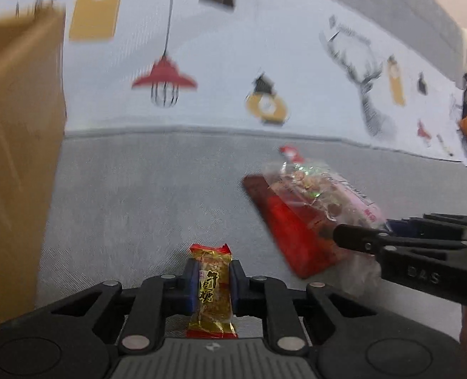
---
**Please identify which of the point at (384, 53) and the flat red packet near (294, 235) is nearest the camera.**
The flat red packet near (294, 235).

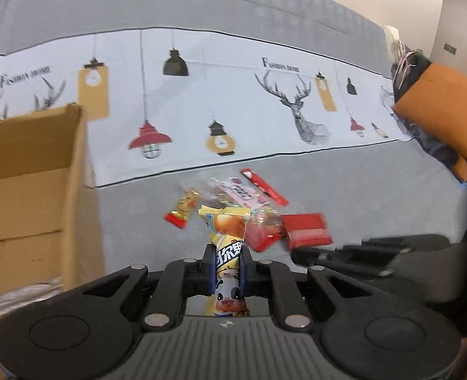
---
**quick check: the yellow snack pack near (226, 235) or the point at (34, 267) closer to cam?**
The yellow snack pack near (226, 235).

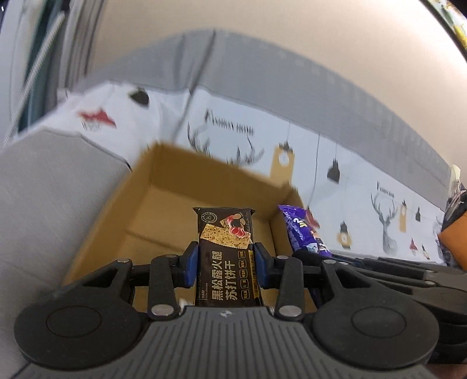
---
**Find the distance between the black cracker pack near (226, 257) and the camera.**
About 5.2 in.

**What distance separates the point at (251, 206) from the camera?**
About 17.4 in.

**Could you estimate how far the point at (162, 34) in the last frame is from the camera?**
About 24.7 in.

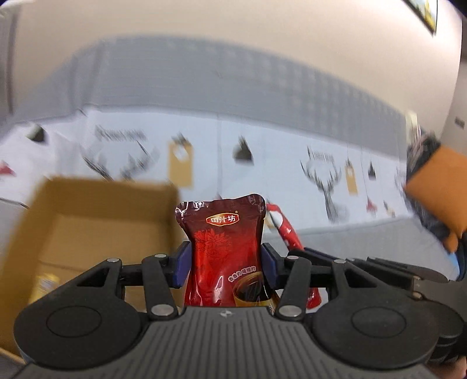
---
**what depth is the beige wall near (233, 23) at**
About 23.4 in.

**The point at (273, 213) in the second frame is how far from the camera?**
About 13.9 in.

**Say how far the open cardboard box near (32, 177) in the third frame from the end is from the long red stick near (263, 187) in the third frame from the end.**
About 15.2 in.

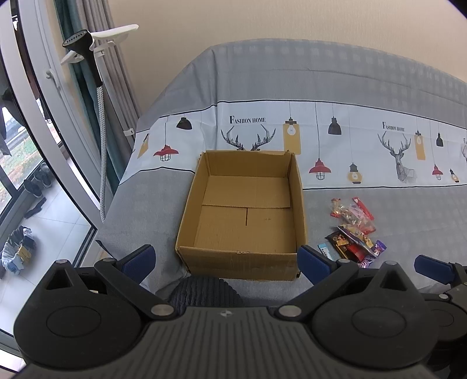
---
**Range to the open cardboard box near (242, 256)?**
About 17.6 in.

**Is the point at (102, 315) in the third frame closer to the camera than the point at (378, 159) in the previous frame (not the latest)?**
Yep.

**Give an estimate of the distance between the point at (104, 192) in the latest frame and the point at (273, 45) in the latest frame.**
About 40.5 in.

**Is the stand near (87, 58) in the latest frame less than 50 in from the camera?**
Yep.

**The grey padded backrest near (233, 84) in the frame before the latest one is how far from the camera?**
About 22.5 in.

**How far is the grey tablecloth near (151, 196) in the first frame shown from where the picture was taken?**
About 8.6 in.

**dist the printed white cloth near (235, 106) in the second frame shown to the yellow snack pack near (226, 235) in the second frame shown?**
About 16.0 in.

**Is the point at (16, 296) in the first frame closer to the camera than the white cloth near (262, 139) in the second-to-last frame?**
Yep.

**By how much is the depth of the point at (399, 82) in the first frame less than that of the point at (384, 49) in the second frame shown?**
11.7 in.

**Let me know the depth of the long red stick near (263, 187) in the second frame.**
About 16.1 in.

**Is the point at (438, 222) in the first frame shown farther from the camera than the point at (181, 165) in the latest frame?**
Nope.

